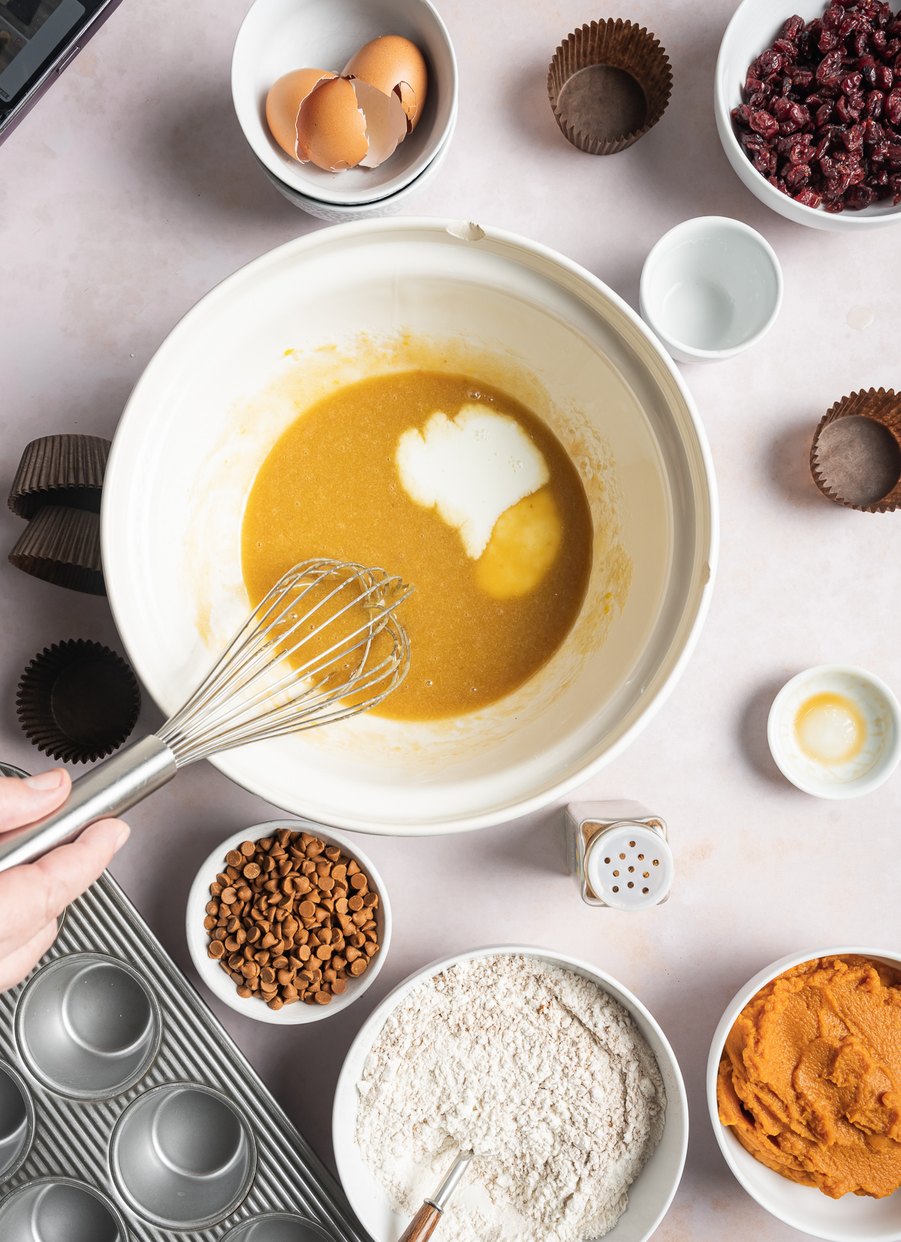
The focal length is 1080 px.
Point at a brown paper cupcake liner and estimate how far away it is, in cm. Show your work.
Location: (608, 85)
Endpoints: (585, 150), (631, 22)
Apparent size = √((631 − 585)² + (150 − 22)²) = 136 px
True size ≈ 6.8 cm
Depth = focal length × true size / apparent size = 1080 × 6.8 / 136 = 54.0 cm
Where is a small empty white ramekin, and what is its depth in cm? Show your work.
Location: (710, 290)
Endpoints: (674, 358), (745, 225)
Apparent size = √((745 − 674)² + (358 − 225)²) = 151 px
True size ≈ 7.6 cm
Depth = focal length × true size / apparent size = 1080 × 7.6 / 151 = 54.4 cm
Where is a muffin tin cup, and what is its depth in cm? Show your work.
Location: (88, 1026)
Endpoints: (43, 968), (132, 1084)
Apparent size = √((132 − 43)² + (1084 − 968)²) = 146 px
True size ≈ 7.3 cm
Depth = focal length × true size / apparent size = 1080 × 7.3 / 146 = 54.0 cm
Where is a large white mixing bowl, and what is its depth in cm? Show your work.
Location: (380, 333)
Endpoints: (186, 318), (658, 706)
Apparent size = √((658 − 186)² + (706 − 318)²) = 611 px
True size ≈ 26.8 cm
Depth = focal length × true size / apparent size = 1080 × 26.8 / 611 = 47.4 cm
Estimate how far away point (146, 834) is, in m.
0.54
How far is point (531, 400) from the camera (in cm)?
51.8
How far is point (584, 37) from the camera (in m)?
0.53
